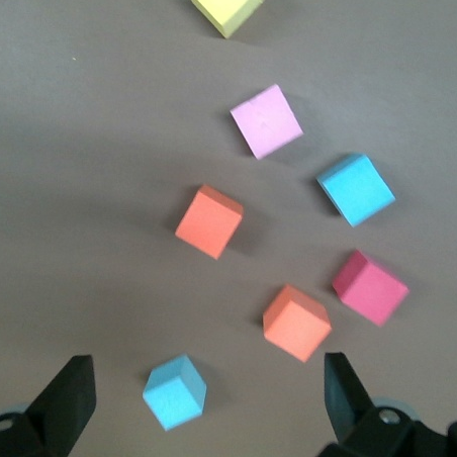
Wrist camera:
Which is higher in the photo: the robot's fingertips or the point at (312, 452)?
The robot's fingertips
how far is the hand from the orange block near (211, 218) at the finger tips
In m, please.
Approx. 0.303 meters
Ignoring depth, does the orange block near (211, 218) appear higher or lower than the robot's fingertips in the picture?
Higher
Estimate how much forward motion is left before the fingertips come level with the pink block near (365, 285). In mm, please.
Approx. 298 millimeters
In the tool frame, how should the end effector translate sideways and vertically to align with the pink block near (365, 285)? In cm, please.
Right by 16.9 centimeters / down by 5.9 centimeters
